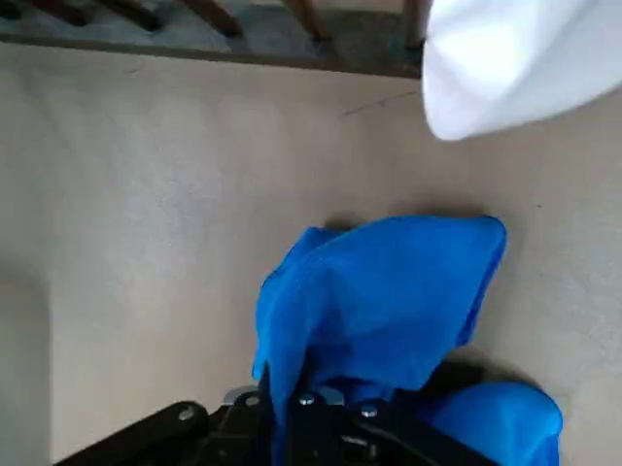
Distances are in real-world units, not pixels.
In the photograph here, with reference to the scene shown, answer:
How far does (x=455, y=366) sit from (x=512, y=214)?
0.082 m

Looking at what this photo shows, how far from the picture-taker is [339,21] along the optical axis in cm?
17.0

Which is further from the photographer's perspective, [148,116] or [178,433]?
[148,116]

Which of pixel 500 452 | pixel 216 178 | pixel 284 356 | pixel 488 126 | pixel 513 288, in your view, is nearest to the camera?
pixel 488 126

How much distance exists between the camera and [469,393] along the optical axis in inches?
6.96

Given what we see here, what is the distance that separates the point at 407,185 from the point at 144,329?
0.584 feet

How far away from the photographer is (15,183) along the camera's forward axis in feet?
0.752

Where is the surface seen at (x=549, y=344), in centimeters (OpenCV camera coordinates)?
(11.5, 5.3, 18.0)

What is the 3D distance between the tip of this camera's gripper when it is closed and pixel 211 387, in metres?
0.099

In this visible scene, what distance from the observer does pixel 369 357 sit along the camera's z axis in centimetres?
14.6

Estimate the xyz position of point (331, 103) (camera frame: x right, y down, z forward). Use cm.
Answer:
(0.9, -6.2, 17.9)

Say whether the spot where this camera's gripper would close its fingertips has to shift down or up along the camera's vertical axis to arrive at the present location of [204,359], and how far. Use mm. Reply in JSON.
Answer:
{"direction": "down", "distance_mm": 21}

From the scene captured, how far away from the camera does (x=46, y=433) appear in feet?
0.883

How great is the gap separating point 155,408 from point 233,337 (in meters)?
0.081

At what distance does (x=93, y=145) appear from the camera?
0.212 metres

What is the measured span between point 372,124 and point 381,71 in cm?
2.3

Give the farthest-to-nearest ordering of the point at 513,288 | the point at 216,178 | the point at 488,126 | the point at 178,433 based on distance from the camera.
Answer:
the point at 216,178, the point at 513,288, the point at 178,433, the point at 488,126

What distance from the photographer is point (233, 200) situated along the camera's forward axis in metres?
0.200

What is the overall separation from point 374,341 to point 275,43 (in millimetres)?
139

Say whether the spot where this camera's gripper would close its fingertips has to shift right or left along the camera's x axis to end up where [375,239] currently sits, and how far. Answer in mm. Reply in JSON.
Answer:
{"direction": "right", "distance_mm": 33}

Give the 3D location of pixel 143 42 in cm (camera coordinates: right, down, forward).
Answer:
(-8.3, -9.4, 18.2)

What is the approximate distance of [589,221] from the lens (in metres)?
0.166

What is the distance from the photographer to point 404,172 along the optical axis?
178 mm

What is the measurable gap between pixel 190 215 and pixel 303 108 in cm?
8.5

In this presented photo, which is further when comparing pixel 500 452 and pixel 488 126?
pixel 500 452

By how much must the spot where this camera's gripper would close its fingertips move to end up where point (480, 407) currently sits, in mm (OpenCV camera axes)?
(84, 23, 13)

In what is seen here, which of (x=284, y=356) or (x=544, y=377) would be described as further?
(x=544, y=377)
